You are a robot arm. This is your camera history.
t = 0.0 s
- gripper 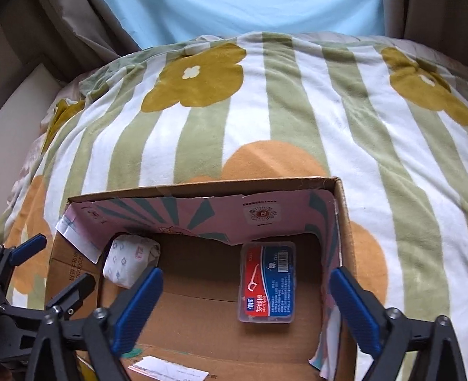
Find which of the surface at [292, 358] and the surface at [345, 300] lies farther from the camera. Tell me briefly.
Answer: The surface at [292, 358], by depth.
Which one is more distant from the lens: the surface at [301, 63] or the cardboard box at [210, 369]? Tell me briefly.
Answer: The surface at [301, 63] is more distant.
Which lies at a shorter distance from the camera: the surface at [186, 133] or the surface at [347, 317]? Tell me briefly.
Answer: The surface at [347, 317] is the nearer one.
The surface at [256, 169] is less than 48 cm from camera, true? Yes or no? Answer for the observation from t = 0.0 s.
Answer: Yes
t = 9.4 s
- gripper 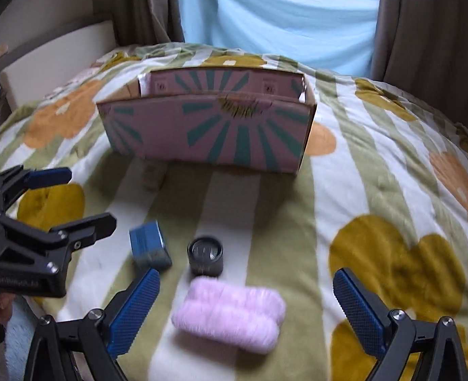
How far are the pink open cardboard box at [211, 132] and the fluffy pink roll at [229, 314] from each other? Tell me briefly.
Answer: roughly 20.2 cm
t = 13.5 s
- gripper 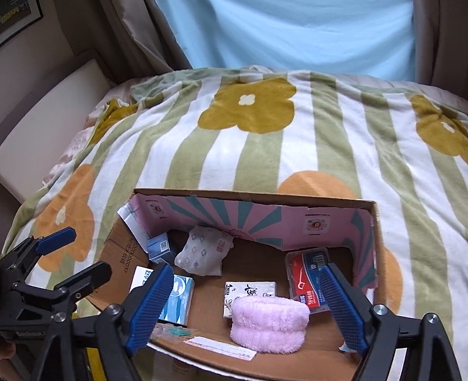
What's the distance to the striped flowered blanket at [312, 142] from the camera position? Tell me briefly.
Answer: It's about 37.4 cm away.
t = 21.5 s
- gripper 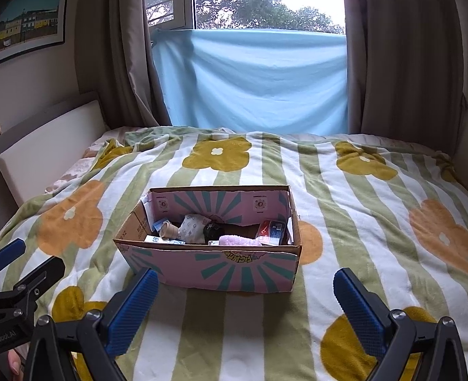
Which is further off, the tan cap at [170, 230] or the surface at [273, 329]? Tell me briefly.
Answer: Looks like the tan cap at [170, 230].
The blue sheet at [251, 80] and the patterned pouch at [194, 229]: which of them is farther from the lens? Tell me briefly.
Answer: The blue sheet is farther.
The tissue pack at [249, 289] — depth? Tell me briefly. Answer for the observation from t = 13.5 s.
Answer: Maybe 22.3 cm.
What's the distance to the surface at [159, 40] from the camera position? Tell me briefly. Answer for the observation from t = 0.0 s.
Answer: 71.3 cm or so.
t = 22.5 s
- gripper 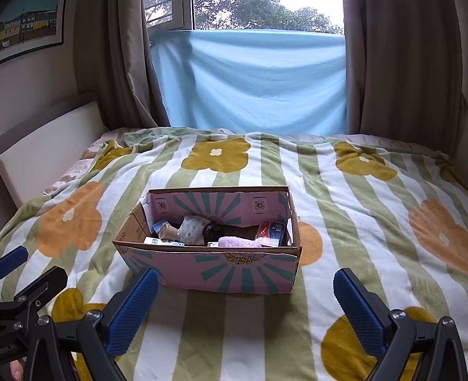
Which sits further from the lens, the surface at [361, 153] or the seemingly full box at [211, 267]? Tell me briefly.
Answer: The surface at [361, 153] is further away.
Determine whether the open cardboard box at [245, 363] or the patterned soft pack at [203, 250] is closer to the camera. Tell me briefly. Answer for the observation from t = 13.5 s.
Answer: The open cardboard box is closest.
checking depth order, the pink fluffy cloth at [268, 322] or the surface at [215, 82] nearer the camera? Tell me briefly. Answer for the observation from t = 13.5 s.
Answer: That's the pink fluffy cloth at [268, 322].
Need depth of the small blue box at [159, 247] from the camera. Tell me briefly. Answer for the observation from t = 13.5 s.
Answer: About 27.6 cm.
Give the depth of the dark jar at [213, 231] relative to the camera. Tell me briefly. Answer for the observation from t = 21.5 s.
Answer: Its depth is about 41.8 cm.
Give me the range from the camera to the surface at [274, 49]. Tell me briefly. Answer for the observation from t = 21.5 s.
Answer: Around 90.5 cm.
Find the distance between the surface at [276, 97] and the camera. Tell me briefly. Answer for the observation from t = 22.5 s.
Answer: The camera is 105.5 cm from the surface at [276, 97].
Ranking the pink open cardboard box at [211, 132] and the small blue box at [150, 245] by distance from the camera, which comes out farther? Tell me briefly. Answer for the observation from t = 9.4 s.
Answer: The pink open cardboard box lies farther out.
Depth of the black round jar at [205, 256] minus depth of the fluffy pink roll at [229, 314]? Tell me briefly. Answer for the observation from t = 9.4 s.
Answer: Around 6.4 cm deeper.
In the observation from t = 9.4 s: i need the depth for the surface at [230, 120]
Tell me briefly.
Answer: It's roughly 23.3 cm from the lens.
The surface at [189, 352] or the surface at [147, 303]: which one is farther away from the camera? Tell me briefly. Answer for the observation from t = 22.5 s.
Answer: The surface at [189, 352] lies farther out.
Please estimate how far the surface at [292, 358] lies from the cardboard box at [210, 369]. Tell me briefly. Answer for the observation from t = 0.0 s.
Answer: Best guess: 8.0 cm.
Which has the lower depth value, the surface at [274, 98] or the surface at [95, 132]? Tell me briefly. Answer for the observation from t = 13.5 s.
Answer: The surface at [274, 98] is the nearer one.
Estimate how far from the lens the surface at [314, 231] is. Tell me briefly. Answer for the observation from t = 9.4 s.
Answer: The depth is 21.3 cm.
